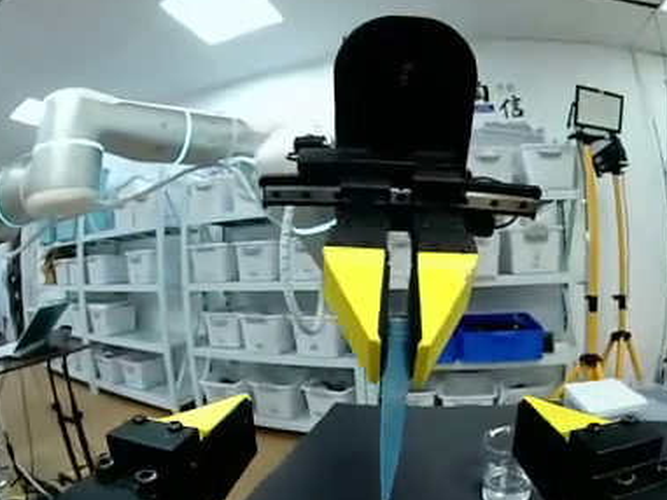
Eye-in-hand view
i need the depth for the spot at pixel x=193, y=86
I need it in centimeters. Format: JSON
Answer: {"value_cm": 288.0}
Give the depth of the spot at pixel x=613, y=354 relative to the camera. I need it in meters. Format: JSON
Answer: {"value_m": 1.689}
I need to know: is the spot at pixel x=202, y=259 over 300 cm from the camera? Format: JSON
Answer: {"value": false}
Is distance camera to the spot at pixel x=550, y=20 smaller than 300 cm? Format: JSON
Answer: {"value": true}
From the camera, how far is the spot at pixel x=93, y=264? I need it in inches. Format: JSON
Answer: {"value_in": 105.2}
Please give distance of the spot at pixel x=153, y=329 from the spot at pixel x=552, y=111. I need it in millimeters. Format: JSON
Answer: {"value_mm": 3605}
